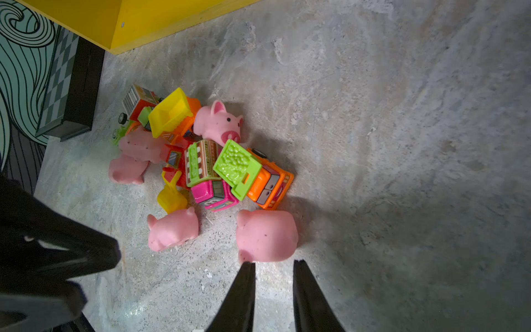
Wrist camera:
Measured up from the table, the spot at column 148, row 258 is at zero inches.
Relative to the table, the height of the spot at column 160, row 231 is one inch.
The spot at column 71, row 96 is one inch above the table.
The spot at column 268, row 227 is one inch above the table.
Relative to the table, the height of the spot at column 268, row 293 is zero inches.
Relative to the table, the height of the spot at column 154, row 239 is one inch.
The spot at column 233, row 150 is one inch above the table.
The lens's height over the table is five inches.
